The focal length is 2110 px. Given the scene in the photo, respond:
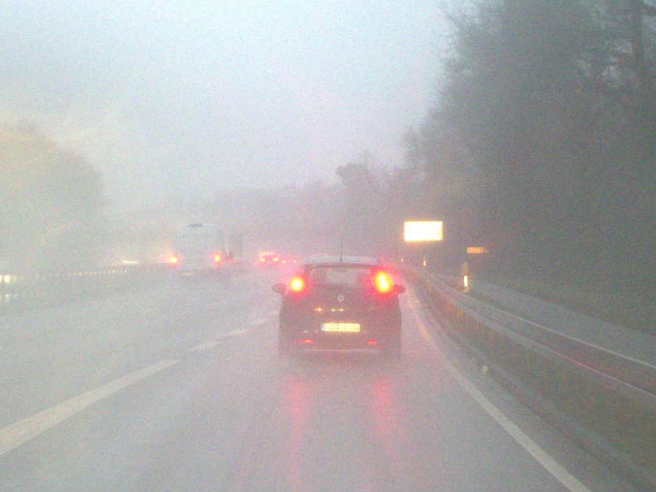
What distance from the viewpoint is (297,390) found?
27.1 meters

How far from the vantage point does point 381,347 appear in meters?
27.2

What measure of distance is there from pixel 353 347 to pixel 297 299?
0.96 metres

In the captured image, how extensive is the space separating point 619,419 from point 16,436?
5.09 meters

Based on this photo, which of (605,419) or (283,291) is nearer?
(605,419)

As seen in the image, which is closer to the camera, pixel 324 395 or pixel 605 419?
pixel 605 419

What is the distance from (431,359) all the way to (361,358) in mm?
906

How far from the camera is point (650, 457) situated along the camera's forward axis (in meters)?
15.2

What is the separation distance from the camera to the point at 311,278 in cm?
2733

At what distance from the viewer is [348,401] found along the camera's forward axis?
1070 inches

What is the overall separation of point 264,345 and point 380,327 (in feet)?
5.00

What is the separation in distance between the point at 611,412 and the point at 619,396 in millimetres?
1668

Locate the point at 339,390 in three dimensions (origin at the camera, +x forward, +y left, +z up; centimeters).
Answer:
(2722, -15, -185)

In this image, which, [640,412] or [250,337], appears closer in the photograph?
[640,412]

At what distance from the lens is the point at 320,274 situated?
1078 inches

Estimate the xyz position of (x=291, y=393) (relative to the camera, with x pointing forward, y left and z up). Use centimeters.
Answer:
(2713, 46, -189)

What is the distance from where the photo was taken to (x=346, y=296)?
27.3m

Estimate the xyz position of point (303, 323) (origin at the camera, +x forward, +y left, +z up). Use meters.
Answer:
(27.13, 0.31, -0.99)

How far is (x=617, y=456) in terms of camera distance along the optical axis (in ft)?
51.3

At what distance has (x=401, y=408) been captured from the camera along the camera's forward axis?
2718 centimetres

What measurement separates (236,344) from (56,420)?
909cm
